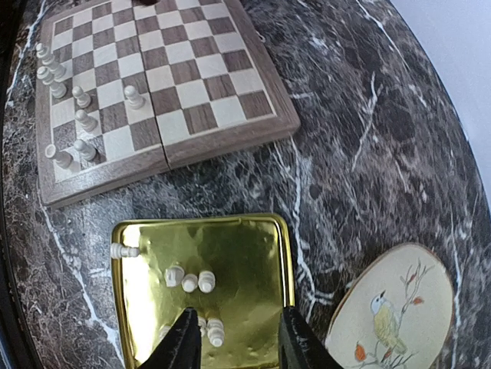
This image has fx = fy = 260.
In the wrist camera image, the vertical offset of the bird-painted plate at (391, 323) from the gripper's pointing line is 168 mm down.
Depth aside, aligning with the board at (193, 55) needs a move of 52 mm left and 102 mm up.
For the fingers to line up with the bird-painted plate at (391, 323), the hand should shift 182 mm right.
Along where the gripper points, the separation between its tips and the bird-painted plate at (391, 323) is 92 mm.
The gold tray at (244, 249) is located 163 mm from the end effector's fingertips.
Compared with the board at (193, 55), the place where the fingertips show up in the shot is lower.
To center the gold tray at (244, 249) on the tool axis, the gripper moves 5 mm right and 81 mm down.
